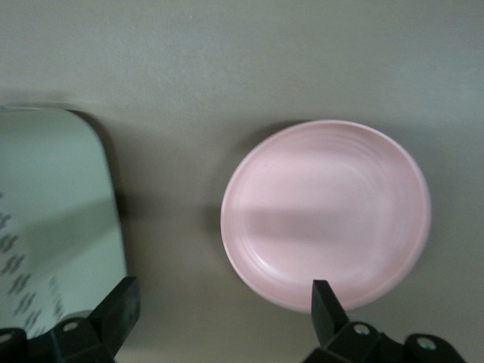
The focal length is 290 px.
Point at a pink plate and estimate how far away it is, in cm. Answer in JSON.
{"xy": [325, 215], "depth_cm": 30.4}
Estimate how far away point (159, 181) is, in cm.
29.9
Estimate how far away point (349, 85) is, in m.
0.269
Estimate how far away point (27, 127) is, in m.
0.203
